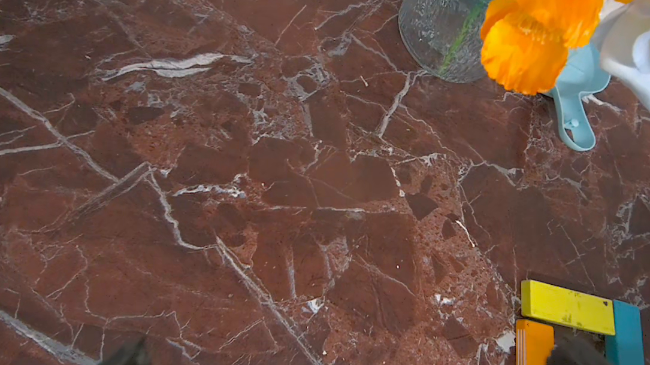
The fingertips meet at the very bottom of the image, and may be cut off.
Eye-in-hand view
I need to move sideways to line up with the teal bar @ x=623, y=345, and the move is twenty-five centimetres to the right.
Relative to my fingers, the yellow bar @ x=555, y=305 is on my right.
